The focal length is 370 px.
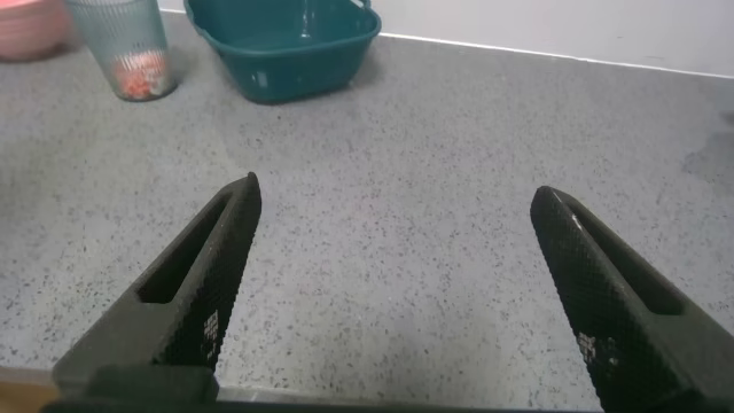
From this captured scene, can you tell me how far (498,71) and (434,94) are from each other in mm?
137

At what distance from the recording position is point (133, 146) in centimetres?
38.5

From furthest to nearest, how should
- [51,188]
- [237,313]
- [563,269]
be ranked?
[51,188] > [237,313] > [563,269]

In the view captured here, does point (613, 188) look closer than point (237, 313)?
No

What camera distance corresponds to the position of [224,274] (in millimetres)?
93

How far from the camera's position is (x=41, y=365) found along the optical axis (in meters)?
0.235

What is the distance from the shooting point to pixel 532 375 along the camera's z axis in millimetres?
255

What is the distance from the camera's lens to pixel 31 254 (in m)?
0.291

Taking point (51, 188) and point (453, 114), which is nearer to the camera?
point (51, 188)

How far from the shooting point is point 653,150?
45.2 centimetres

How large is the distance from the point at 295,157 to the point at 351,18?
23.4 centimetres

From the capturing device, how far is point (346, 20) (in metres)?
0.506

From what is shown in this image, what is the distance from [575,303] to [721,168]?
511 millimetres

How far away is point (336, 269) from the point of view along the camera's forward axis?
0.993ft

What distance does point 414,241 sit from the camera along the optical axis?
327 millimetres

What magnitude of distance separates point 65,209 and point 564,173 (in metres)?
0.491

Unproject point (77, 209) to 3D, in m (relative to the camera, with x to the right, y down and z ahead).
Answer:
(-0.252, -0.001, 0.324)

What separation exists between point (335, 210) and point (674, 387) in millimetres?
295

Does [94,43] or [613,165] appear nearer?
[94,43]

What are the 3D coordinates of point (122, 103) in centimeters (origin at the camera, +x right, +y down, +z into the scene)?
(-28.5, -12.6, 43.4)

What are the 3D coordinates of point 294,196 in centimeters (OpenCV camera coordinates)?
(-6.6, -1.3, 35.3)

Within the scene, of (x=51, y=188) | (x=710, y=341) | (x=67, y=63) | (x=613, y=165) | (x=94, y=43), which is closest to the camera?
(x=710, y=341)

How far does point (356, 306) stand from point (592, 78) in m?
0.546
